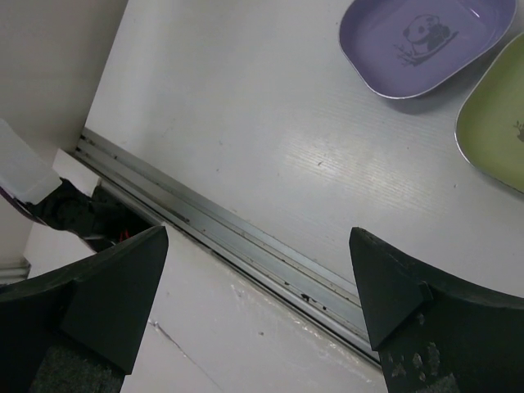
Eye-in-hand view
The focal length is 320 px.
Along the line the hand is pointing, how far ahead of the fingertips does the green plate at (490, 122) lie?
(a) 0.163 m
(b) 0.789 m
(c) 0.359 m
a
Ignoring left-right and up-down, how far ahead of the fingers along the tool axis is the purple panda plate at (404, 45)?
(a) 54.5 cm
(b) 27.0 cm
b
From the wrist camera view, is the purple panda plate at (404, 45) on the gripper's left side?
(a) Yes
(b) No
b
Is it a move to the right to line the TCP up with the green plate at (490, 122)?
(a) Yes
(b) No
a
